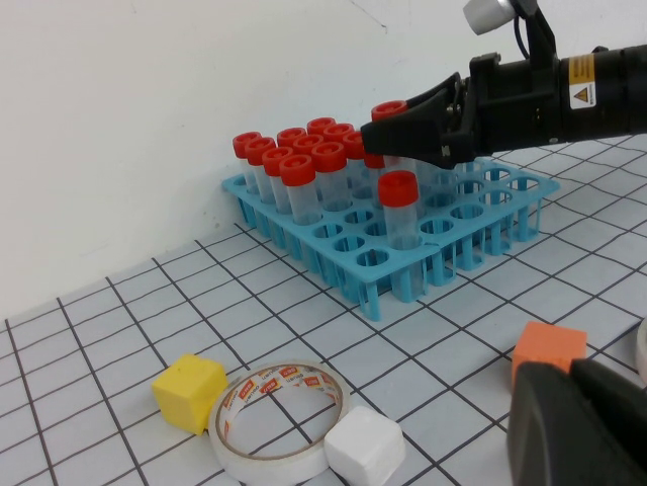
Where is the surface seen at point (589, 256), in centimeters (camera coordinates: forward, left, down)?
(52.1, -22.2, 0.6)

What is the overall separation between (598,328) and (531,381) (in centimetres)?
37.2

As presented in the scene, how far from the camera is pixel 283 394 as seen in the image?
429 millimetres

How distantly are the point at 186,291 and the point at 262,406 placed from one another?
187mm

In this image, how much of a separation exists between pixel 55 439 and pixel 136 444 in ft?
0.206

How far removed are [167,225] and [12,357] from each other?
19.4 cm

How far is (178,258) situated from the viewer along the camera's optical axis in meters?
0.633

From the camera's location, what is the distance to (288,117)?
0.681m

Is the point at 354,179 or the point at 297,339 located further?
the point at 354,179

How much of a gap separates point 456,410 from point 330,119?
0.326m

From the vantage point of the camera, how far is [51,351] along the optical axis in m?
0.520

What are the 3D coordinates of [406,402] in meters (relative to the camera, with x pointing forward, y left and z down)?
(0.402, -0.053, 0.100)

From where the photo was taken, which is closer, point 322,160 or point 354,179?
point 322,160

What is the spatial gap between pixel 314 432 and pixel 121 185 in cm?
33.4

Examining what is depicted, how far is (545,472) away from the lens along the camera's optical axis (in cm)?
9.2

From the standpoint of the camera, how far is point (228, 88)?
628mm

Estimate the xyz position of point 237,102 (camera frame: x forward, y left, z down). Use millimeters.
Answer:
(639, 92, -152)

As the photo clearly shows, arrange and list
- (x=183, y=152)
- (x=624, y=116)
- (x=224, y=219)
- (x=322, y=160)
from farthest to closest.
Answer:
(x=224, y=219) > (x=183, y=152) > (x=322, y=160) > (x=624, y=116)

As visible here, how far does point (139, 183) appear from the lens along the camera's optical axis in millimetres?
609

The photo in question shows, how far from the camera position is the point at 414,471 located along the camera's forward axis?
1.158 ft

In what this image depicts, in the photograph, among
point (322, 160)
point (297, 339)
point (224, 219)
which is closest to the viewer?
point (297, 339)

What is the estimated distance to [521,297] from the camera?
1.594 feet
